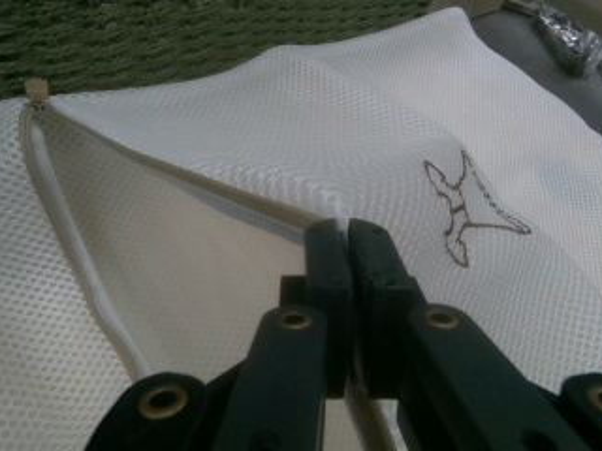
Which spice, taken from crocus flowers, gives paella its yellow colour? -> Saffron
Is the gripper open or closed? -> The gripper is closed, or very nearly so, with its fingertips together.
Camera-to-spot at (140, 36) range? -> 0.243 metres
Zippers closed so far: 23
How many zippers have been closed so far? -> 23 zippers
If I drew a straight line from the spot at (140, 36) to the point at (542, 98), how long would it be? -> 0.351 metres
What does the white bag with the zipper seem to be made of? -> It seems to be made of a woven mesh fabric.
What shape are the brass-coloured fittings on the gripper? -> They are round, like small rings.
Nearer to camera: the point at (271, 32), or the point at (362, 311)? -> the point at (362, 311)
